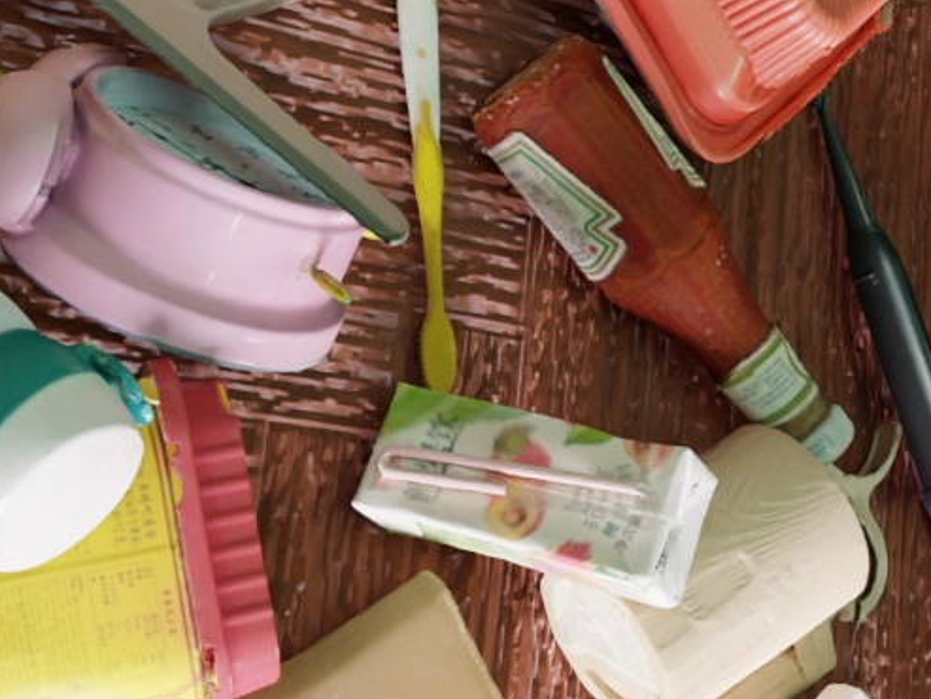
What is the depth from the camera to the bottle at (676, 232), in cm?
71.0
